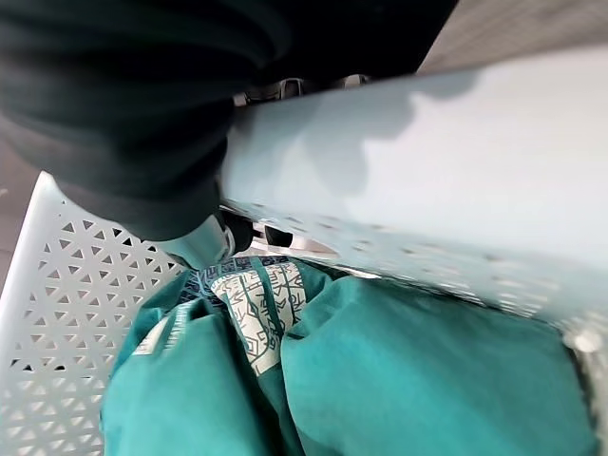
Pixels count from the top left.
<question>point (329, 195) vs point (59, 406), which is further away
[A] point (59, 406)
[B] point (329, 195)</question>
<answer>[A]</answer>
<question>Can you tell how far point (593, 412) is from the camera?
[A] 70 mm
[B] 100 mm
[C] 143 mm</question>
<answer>[B]</answer>
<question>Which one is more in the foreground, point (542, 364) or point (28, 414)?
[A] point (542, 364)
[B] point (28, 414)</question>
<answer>[A]</answer>
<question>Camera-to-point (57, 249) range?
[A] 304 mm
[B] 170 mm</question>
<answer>[B]</answer>
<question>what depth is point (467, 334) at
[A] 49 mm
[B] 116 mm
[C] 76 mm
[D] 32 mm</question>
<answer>[B]</answer>
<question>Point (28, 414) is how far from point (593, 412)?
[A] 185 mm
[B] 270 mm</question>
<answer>[B]</answer>
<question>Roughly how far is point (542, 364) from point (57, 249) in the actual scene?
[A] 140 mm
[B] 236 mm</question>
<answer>[B]</answer>
